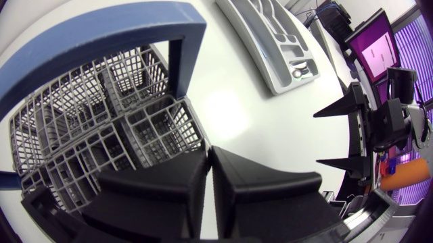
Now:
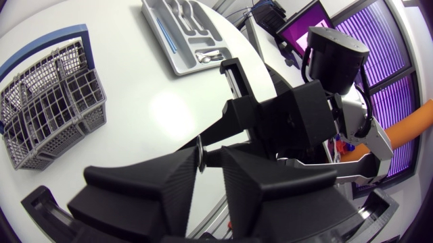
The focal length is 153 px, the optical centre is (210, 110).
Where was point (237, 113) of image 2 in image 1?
moved
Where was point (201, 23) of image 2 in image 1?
[283, 26]
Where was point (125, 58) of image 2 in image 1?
[206, 64]
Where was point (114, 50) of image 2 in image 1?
hidden
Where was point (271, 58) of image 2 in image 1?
[340, 70]
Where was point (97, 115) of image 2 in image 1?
hidden
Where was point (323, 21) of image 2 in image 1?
[386, 34]
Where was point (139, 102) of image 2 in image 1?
[230, 131]
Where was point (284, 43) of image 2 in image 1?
[348, 51]
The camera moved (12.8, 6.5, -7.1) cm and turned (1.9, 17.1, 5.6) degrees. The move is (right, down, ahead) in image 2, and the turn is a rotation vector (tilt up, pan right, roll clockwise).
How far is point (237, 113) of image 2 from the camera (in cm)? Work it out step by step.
Match in image 1: it moved, so can't triangulate
Estimated depth ≈ 13.1 cm
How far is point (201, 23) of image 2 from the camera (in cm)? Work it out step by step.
Match in image 1: (283, 26)
Lens distortion: too large to triangulate
Estimated depth ≈ 59.8 cm
